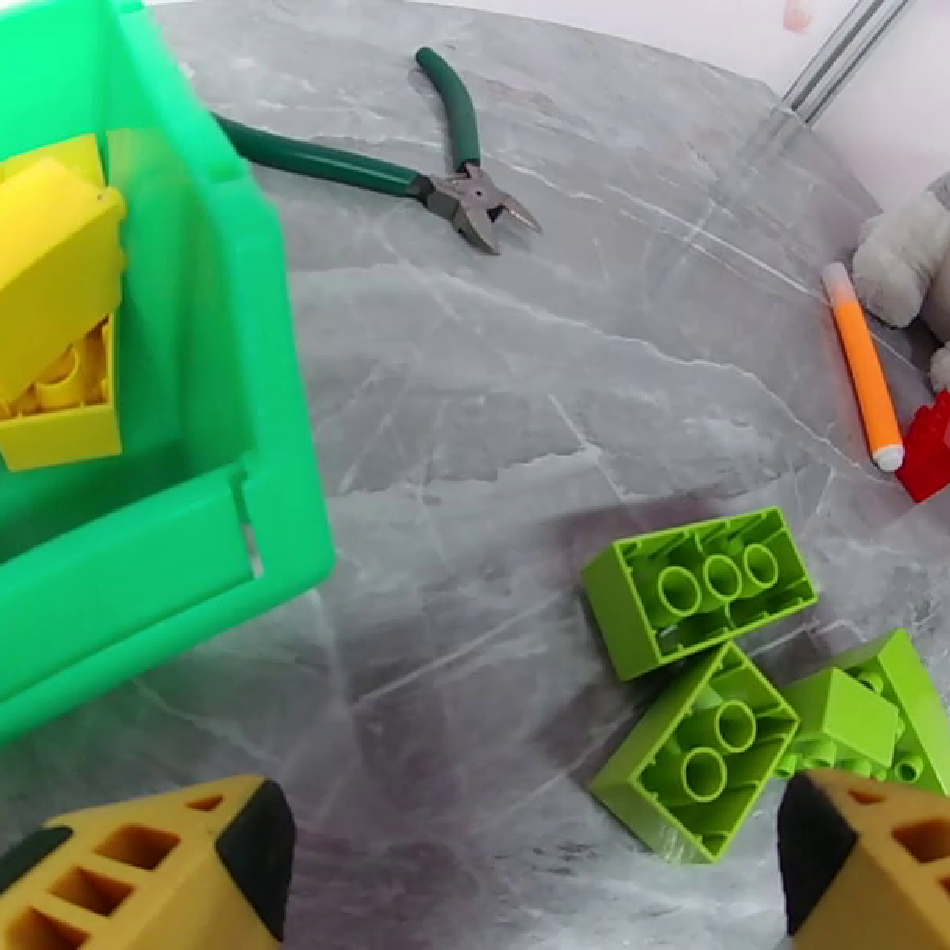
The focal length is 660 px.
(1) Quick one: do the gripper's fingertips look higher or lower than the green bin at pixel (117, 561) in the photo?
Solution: lower
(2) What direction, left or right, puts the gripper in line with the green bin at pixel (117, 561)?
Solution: left
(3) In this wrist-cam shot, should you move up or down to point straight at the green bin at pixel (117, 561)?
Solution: up
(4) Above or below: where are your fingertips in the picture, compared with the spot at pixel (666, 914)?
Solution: above
